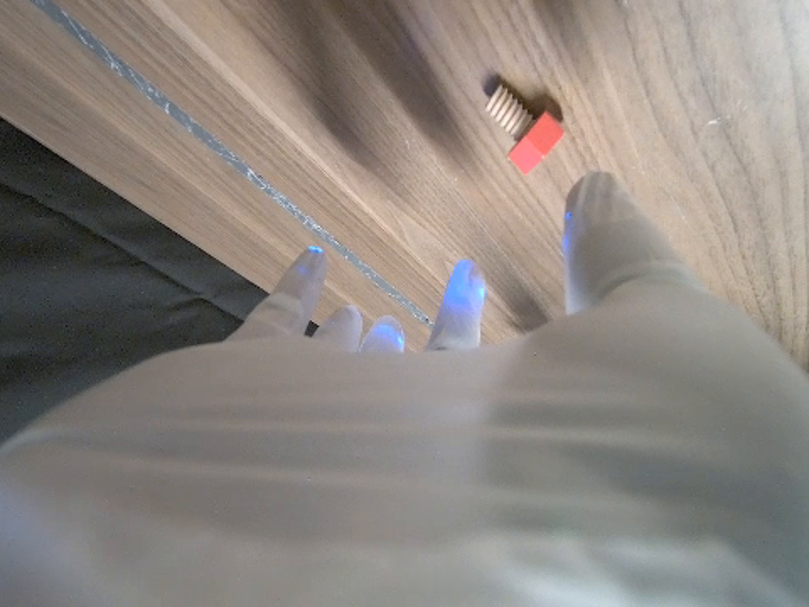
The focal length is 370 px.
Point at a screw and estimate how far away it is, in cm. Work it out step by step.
Position in the image: (536, 134)
Edge pixels: (490, 97), (546, 153)
Span in pixels = sqrt((546 - 490)^2 + (153 - 97)^2) = 79 px
True span ≈ 3.3 cm
Distance = focal length * true span / span in pixels = 370 * 3.3 / 79 = 15.5 cm
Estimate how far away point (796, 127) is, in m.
0.14
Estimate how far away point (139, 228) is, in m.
0.47
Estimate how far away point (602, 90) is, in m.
0.15
